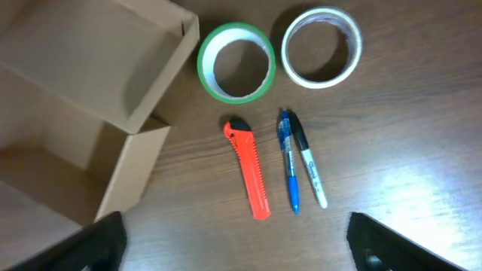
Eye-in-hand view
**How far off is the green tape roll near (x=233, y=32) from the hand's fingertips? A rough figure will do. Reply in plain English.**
Straight-line range from the fingertips to the green tape roll near (x=233, y=32): 10 in.

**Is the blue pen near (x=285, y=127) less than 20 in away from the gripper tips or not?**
yes

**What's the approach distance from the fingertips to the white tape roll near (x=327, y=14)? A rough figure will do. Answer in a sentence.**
The approach-axis offset between the TCP and the white tape roll near (x=327, y=14) is 10 in.

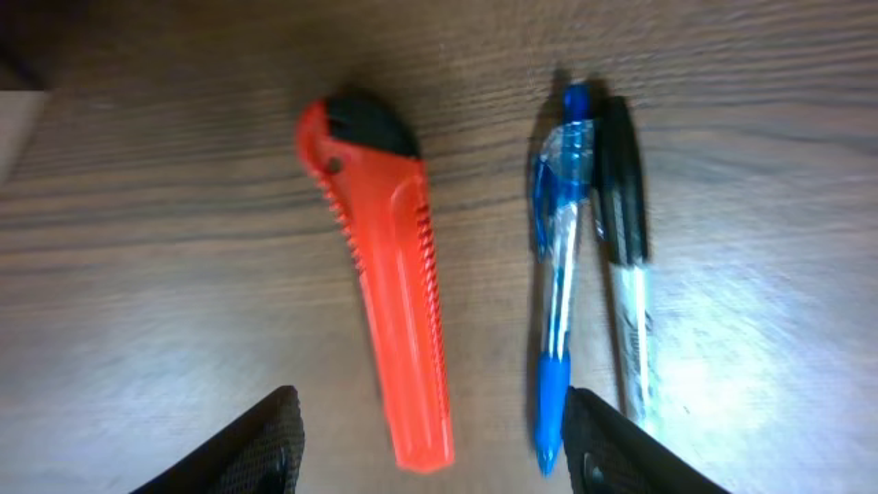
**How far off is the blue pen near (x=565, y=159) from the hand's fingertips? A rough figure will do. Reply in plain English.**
Straight-line range from the fingertips to the blue pen near (x=565, y=159): 3 in.

